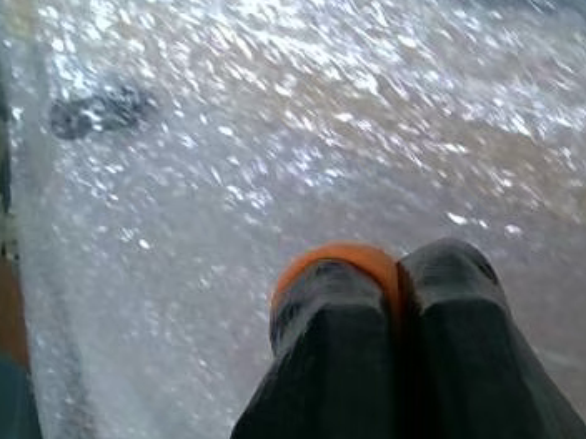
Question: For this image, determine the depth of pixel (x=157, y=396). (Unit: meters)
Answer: 0.357

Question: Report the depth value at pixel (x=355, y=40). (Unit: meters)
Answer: 0.232

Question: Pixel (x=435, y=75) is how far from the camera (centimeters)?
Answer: 21.8

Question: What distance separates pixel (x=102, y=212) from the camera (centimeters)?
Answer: 33.6

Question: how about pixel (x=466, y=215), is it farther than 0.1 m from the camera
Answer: Yes

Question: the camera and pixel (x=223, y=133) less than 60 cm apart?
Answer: Yes

